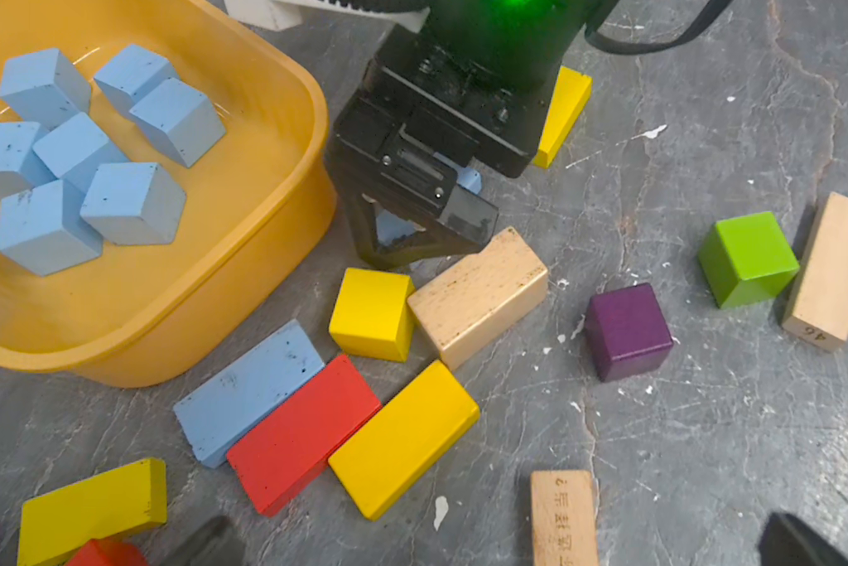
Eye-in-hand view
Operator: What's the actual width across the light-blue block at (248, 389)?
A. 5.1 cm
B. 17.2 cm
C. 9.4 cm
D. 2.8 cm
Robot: D
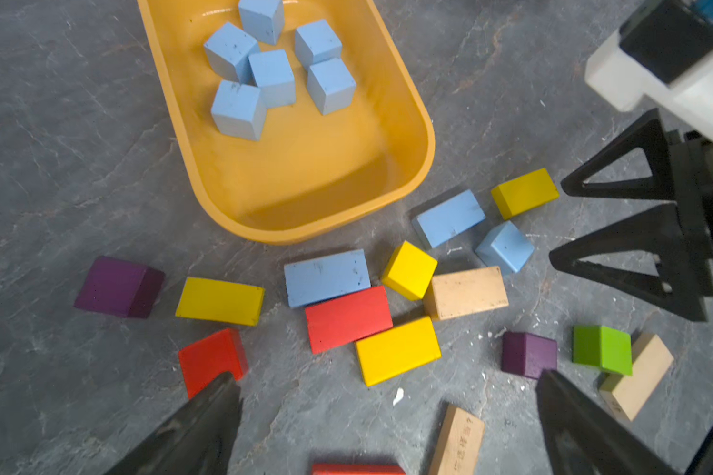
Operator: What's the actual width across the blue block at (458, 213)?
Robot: 2.8 cm
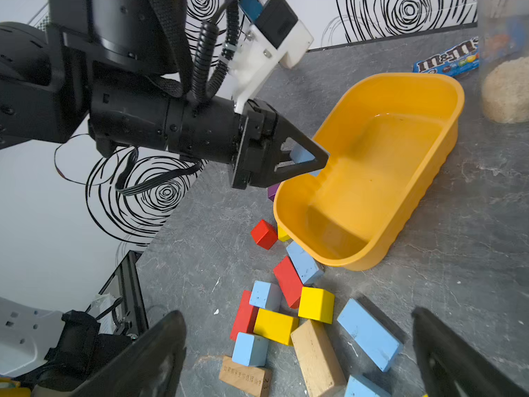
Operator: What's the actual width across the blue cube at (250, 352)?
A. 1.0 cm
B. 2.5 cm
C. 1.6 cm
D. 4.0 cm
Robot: D
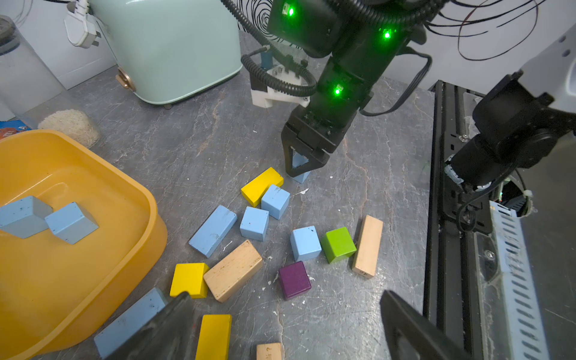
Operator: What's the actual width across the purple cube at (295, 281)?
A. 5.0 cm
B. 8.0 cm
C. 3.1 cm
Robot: C
